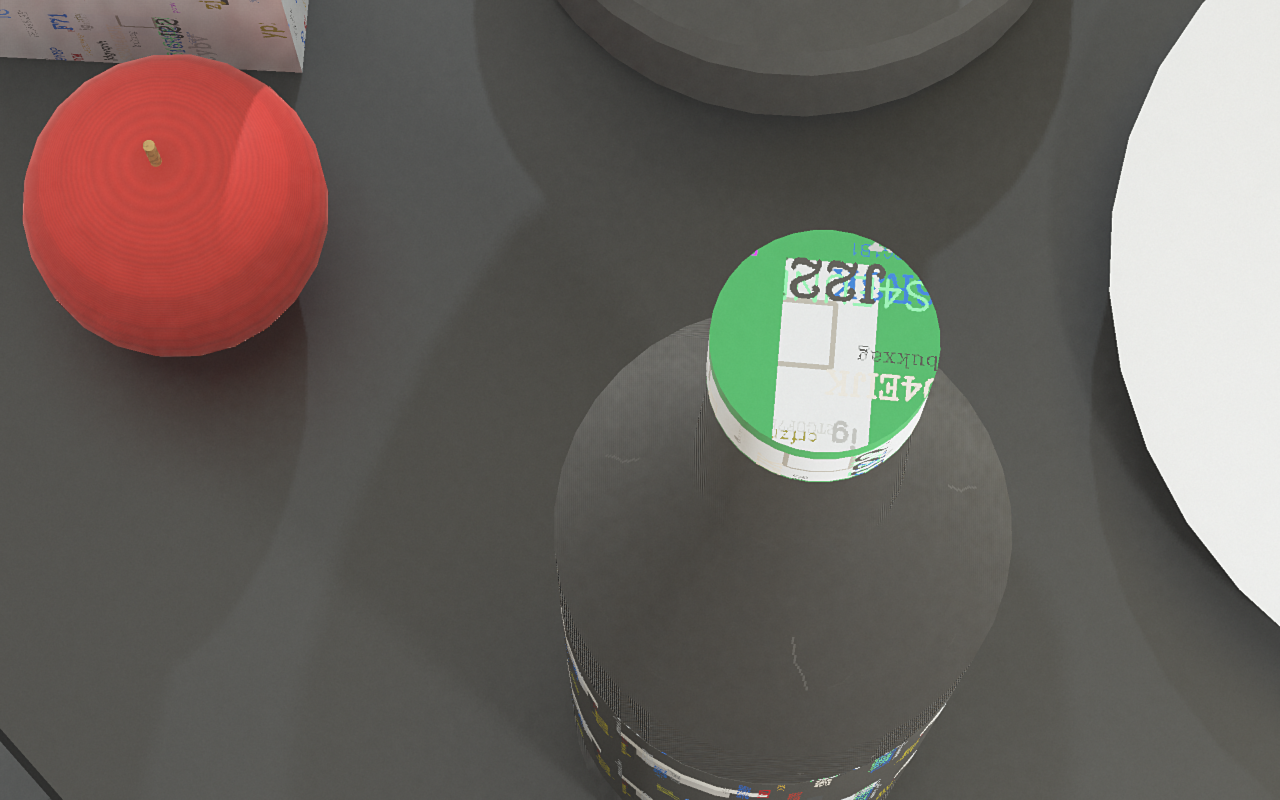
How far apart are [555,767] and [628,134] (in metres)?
0.15

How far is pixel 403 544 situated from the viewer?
70.3cm

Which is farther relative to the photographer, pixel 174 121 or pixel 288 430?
pixel 288 430

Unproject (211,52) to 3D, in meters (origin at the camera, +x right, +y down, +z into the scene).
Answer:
(-0.099, -0.081, 0.721)

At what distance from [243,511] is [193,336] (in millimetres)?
49

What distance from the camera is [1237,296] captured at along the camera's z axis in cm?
70.8

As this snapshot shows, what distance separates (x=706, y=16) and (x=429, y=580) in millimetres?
141

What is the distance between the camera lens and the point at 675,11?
698 millimetres

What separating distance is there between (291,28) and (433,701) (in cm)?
15.6

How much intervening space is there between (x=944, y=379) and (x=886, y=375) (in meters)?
0.12

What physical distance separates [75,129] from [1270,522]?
276 mm

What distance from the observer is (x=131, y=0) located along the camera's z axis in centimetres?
69.2

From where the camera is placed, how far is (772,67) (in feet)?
2.29

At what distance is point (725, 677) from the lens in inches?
19.27

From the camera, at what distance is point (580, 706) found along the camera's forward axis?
0.60m

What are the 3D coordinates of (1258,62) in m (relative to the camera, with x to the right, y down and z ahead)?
(0.143, -0.078, 0.717)

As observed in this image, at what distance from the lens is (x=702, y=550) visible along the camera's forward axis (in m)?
0.47

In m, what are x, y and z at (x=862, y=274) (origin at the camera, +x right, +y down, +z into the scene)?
(0.029, -0.016, 0.405)

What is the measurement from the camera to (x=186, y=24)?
0.70m
